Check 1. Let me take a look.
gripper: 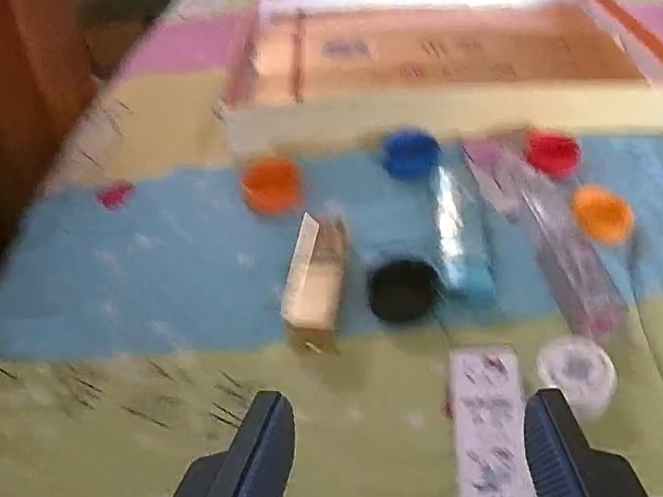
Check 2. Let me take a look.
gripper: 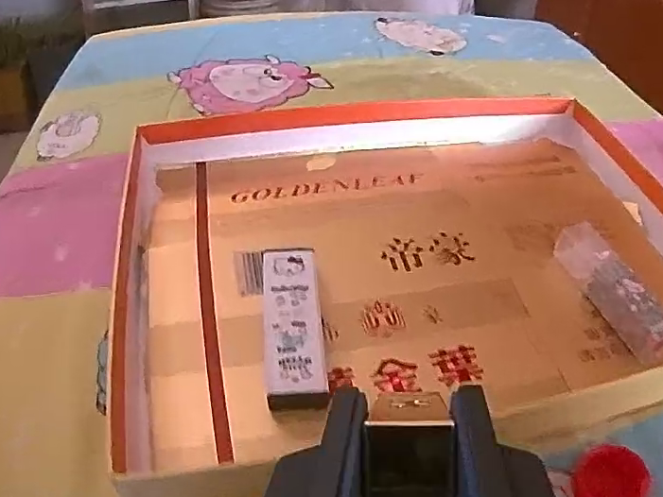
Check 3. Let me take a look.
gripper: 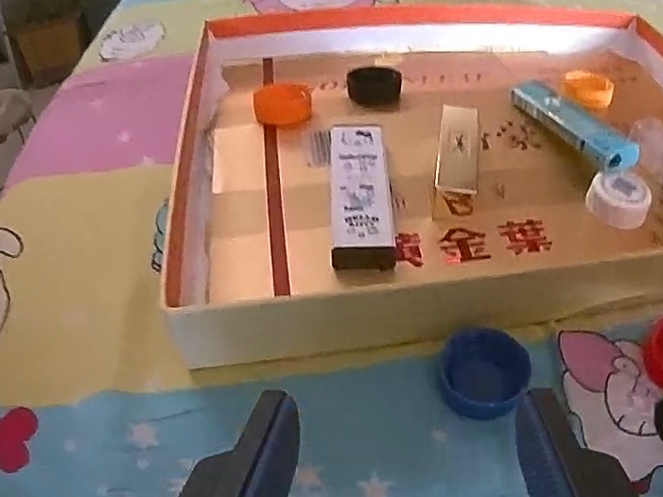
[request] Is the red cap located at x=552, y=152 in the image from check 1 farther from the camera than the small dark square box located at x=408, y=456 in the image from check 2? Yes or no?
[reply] yes
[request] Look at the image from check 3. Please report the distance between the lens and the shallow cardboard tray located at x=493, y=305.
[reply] 19.7 centimeters
